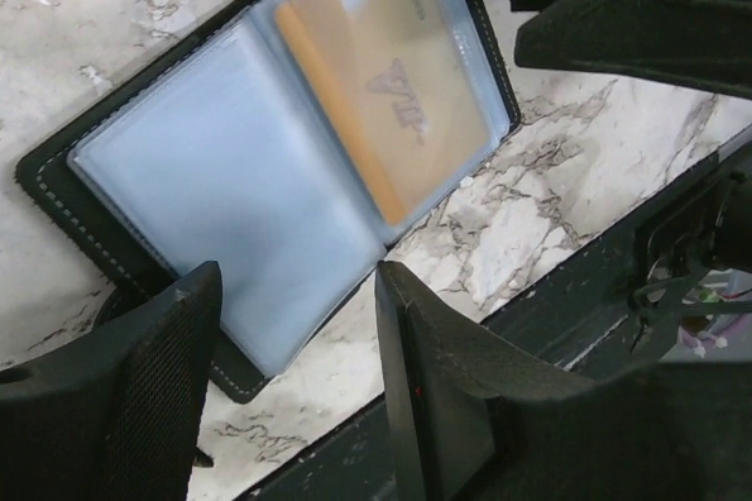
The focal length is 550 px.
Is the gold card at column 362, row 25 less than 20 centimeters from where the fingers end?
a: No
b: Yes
b
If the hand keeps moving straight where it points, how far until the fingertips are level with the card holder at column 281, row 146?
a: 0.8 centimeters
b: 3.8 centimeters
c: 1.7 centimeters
b
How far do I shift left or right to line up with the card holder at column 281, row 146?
left 0.6 centimeters
